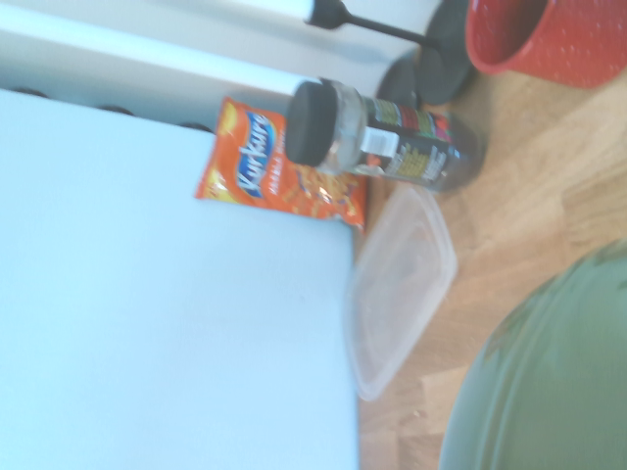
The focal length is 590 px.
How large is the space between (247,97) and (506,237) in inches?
15.42

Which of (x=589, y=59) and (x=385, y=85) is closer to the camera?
(x=589, y=59)

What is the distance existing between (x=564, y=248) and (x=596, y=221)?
0.030 meters

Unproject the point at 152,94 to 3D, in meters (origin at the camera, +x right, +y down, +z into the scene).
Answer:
(-0.198, -0.165, 0.728)

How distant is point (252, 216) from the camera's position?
0.704 metres

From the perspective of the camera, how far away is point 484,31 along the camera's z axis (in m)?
0.380

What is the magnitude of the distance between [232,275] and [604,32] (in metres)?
0.446

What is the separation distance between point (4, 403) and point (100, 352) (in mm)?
91

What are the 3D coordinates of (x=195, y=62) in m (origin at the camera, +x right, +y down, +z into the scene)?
(-0.128, -0.179, 0.638)

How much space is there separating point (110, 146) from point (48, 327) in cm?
21.5

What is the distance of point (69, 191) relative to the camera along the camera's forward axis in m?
0.640

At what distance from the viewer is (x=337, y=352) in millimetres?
674

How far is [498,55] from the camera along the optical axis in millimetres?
379

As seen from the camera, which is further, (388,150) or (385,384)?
(385,384)

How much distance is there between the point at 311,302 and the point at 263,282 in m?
0.061

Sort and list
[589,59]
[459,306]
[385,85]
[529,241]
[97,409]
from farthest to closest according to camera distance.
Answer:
[385,85] > [97,409] > [459,306] > [529,241] > [589,59]

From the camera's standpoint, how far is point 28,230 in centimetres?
61.0

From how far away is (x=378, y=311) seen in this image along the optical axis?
0.619 m

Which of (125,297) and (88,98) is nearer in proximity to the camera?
(125,297)

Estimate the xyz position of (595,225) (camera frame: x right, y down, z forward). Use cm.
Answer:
(17.5, -0.3, 37.4)

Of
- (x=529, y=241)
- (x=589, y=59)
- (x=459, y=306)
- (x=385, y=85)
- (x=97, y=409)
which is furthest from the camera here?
(x=385, y=85)

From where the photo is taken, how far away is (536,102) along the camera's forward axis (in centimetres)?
43.4

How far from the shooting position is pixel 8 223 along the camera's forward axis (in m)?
0.605
